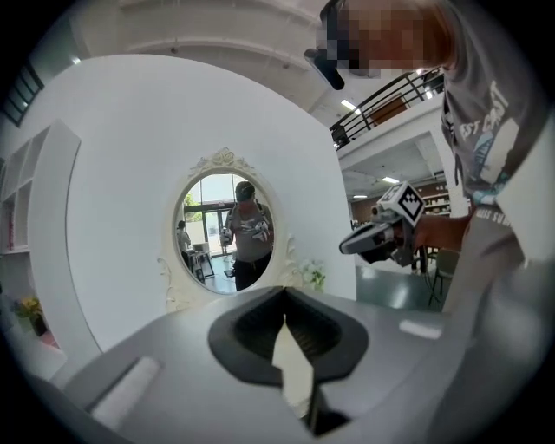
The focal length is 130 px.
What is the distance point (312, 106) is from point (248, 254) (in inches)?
221.31

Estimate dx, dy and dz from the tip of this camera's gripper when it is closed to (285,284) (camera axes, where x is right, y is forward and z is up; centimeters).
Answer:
(2.6, 52.2, -26.4)

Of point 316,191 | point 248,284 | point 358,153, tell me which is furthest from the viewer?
point 358,153

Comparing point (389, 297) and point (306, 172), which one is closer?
point (306, 172)

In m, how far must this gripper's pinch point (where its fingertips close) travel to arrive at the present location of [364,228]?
0.249

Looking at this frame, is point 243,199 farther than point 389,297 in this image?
No

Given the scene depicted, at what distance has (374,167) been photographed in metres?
2.721

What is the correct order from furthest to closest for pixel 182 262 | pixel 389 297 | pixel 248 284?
1. pixel 389 297
2. pixel 248 284
3. pixel 182 262

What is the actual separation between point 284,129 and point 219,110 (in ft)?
1.342

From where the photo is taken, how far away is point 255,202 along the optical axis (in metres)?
0.620

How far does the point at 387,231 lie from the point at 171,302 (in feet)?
2.500

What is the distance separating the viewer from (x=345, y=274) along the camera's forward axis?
0.939m

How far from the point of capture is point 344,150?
9.717ft

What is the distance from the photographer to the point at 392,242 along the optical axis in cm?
22.1

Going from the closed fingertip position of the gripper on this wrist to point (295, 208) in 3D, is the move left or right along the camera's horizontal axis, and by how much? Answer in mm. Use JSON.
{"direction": "right", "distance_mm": 83}

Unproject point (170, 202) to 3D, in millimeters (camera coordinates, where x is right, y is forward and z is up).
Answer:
(-453, 451, 82)

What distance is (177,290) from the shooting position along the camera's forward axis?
42.8 cm

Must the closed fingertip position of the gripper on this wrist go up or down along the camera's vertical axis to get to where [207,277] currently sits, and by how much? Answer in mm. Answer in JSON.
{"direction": "down", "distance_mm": 189}

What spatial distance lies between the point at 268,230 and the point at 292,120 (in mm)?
792

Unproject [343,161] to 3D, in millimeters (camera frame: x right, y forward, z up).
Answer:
(1648, 2966, 1543)

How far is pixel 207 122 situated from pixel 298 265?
0.917 metres

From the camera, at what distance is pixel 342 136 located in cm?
315.1

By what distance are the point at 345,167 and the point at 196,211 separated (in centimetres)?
339.8

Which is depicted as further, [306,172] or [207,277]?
[306,172]

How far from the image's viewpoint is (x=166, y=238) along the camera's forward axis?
0.431m

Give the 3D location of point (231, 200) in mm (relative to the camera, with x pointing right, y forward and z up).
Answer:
(-220, 574, 98)

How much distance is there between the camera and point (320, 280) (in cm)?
68.1
